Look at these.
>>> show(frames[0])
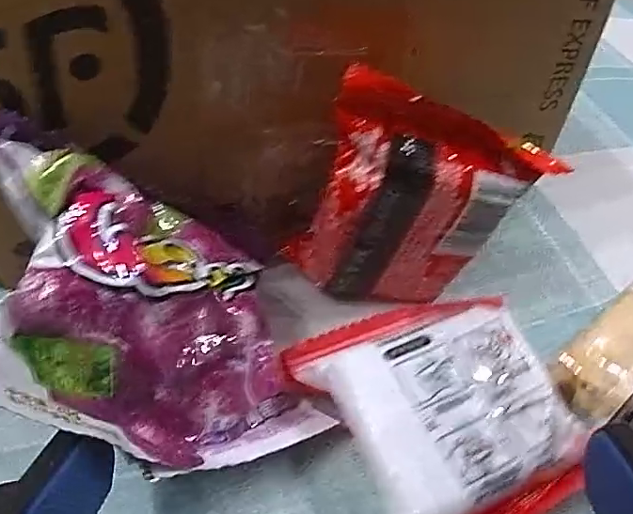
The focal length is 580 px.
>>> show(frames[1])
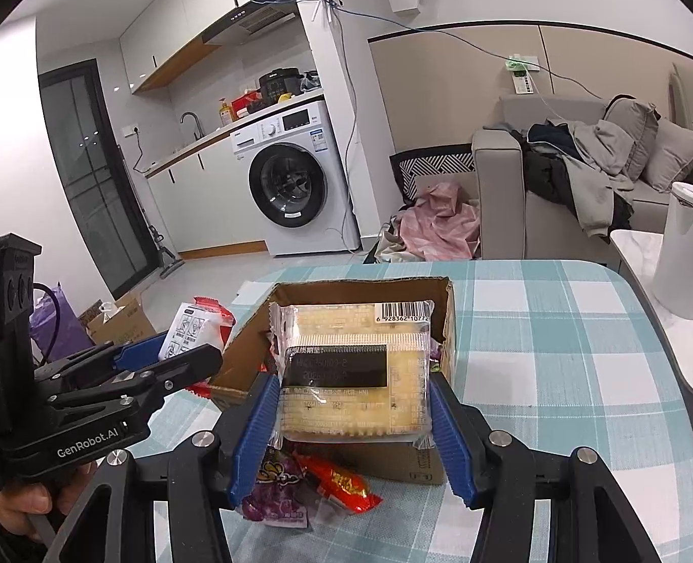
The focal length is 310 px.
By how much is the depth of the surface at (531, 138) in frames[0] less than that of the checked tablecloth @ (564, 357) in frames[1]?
91 mm.
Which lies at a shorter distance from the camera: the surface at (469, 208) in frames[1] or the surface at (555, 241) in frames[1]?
The surface at (555, 241) in frames[1].
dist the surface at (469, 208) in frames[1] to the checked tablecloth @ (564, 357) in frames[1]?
Approx. 1715 mm.
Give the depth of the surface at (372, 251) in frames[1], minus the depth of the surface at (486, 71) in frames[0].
1532 mm.
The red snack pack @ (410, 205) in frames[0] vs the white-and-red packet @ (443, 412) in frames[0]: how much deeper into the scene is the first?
Approx. 31 mm.
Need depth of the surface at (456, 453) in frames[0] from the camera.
Approx. 120 mm.
